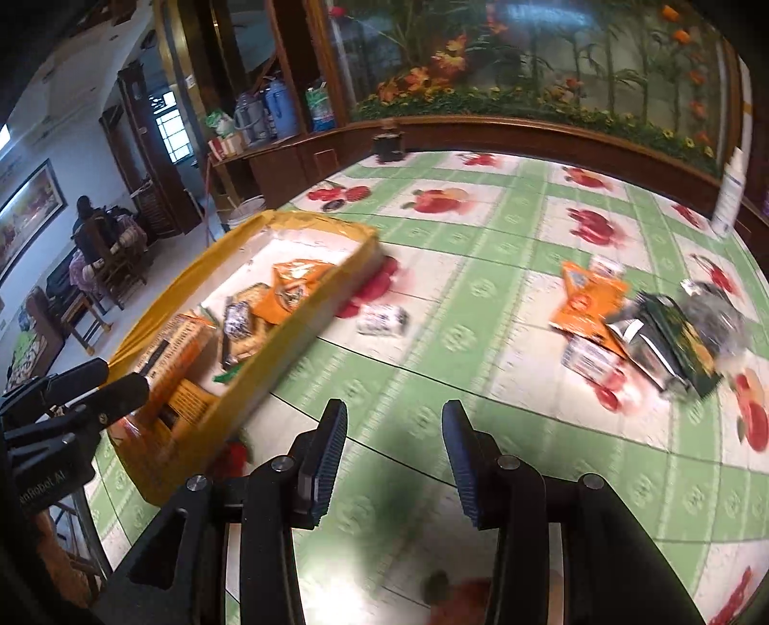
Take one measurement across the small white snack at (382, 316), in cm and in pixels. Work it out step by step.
Actual size: about 2.3 cm
Opposite edges: (382, 305), (382, 335)
Size in pixels = 335 - 305 = 30 px
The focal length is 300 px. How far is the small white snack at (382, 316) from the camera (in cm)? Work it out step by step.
Distance from the camera = focal length * actual size / size in pixels = 300 * 2.3 / 30 = 23.0 cm
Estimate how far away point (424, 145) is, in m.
1.088
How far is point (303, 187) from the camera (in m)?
1.366
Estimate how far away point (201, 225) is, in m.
2.866
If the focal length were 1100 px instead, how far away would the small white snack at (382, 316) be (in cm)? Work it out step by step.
Distance from the camera = focal length * actual size / size in pixels = 1100 * 2.3 / 30 = 84.3 cm
